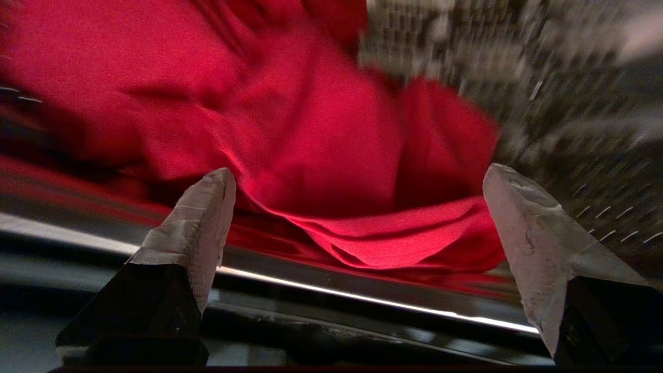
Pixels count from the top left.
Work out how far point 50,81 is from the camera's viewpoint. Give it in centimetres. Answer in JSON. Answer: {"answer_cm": 16.0}
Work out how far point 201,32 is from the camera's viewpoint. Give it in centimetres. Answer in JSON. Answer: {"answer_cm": 18.1}
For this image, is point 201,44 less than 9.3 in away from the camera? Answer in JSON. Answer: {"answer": true}
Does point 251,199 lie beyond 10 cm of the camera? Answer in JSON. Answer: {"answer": true}
